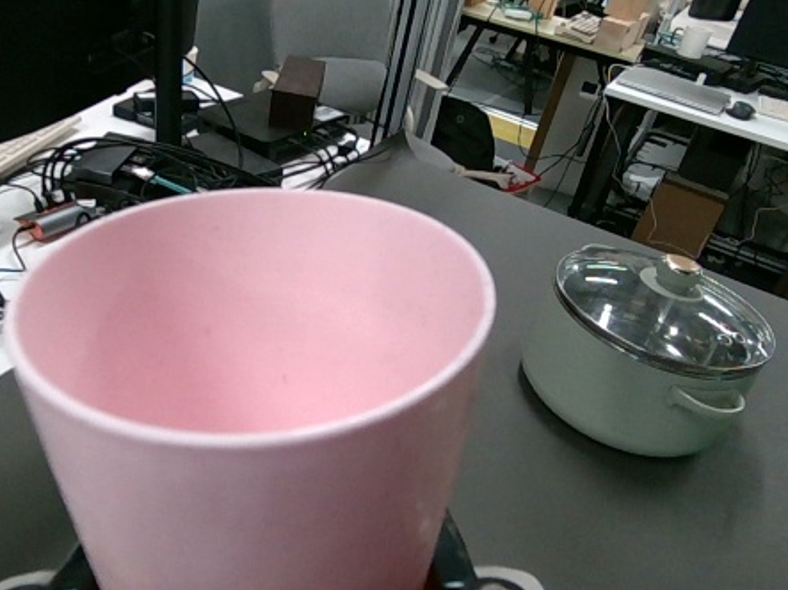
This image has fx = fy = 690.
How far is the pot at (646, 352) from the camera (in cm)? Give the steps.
Actual span ≈ 21.8 cm
Opposite edges: (601, 442), (689, 259)
Apparent span = √((689 - 601)² + (442 - 259)²) = 203 px
Depth = focal length · actual span / apparent span = 690 · 21.8 / 203 = 74.1 cm
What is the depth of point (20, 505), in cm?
59.6
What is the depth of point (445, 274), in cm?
12.0
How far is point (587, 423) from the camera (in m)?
0.750
